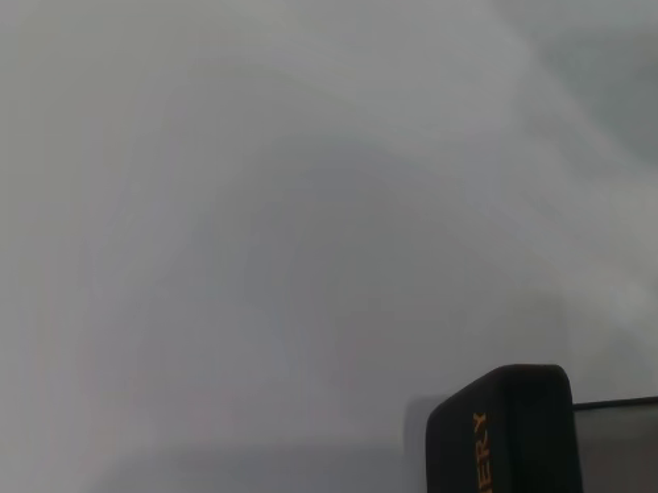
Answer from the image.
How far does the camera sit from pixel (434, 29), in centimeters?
About 51.9 cm

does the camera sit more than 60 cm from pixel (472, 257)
No

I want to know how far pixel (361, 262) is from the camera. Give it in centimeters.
About 46.8 cm

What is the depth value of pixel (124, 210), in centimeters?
About 48.3 cm

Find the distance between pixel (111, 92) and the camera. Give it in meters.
About 0.510 m

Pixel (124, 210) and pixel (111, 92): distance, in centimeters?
About 8.1 cm

